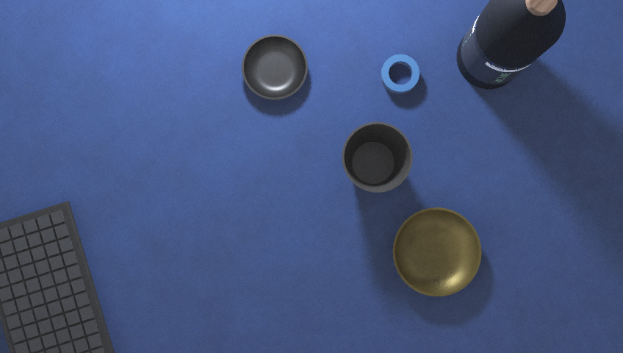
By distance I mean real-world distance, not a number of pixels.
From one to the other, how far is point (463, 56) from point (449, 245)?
0.253 m

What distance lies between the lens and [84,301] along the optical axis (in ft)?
4.167

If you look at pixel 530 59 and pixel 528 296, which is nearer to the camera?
pixel 530 59

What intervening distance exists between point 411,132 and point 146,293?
0.418 metres

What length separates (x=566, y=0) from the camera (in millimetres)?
1317

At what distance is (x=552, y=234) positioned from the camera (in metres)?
1.293

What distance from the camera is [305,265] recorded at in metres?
1.290

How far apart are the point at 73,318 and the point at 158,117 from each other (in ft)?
0.951

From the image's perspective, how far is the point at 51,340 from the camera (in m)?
1.266

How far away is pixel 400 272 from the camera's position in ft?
4.159

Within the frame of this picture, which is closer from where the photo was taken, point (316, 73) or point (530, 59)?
point (530, 59)

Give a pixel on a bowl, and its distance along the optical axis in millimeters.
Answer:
[437,251], 1288 millimeters

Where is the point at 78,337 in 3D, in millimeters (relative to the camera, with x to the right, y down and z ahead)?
(-308, 212, 1267)

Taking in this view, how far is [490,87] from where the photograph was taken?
1291 mm

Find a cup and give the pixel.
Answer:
[377, 157]

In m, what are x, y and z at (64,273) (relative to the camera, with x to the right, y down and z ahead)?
(-0.328, 0.129, 1.273)

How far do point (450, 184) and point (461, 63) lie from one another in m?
0.162

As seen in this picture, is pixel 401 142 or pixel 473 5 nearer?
pixel 401 142

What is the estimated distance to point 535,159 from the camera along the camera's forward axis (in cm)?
130.1
